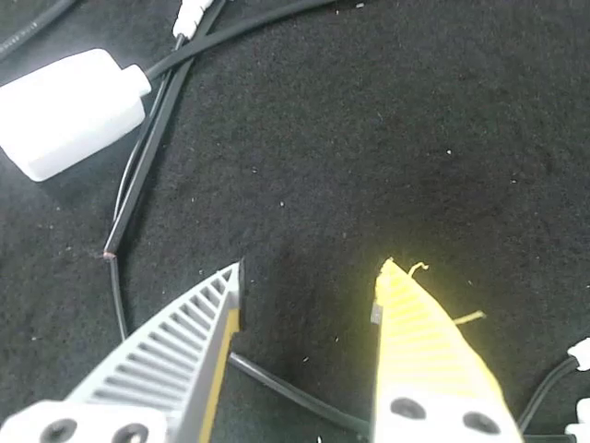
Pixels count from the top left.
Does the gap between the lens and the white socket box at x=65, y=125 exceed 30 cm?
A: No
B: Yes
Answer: A: No
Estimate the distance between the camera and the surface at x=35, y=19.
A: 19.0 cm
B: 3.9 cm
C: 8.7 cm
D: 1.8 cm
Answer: A: 19.0 cm
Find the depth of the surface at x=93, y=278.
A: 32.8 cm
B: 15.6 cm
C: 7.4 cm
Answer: B: 15.6 cm
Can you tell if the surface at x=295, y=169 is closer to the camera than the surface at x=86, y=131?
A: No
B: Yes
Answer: A: No
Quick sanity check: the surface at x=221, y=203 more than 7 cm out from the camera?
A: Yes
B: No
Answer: A: Yes
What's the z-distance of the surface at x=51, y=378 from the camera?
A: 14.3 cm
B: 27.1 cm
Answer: A: 14.3 cm
